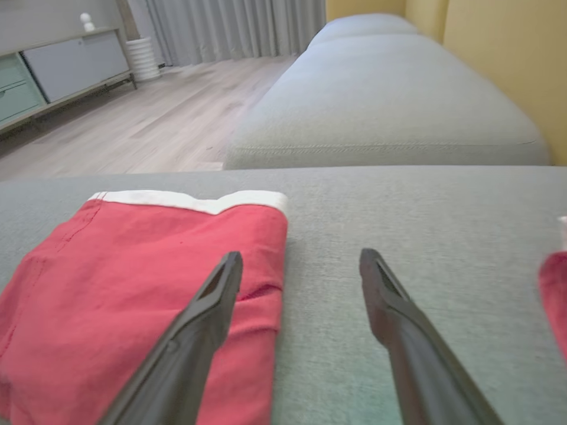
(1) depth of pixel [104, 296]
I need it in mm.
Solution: I'd estimate 159 mm.
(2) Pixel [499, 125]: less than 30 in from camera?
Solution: yes
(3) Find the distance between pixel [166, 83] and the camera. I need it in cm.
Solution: Around 277.3 cm.
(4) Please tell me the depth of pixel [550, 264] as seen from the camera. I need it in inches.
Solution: 5.9 in from the camera.
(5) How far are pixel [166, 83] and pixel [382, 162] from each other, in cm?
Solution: My estimate is 282.4 cm.
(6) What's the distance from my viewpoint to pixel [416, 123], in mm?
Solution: Depth: 469 mm.
